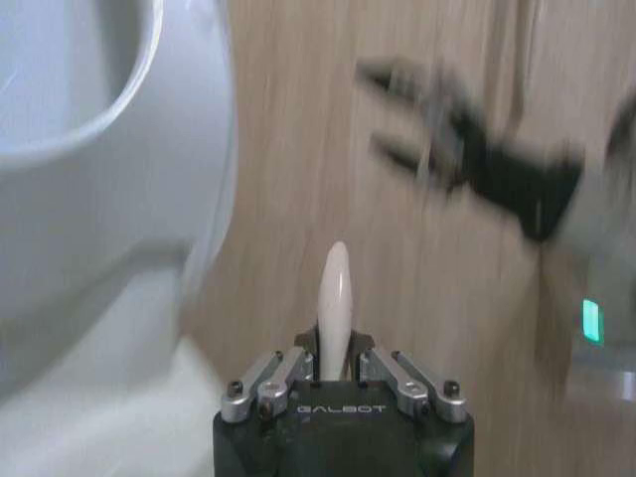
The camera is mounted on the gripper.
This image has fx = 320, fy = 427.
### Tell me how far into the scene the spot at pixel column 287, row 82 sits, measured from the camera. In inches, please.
23.3 inches

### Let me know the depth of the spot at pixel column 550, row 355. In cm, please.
46.5 centimeters

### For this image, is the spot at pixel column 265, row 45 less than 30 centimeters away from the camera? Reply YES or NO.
NO

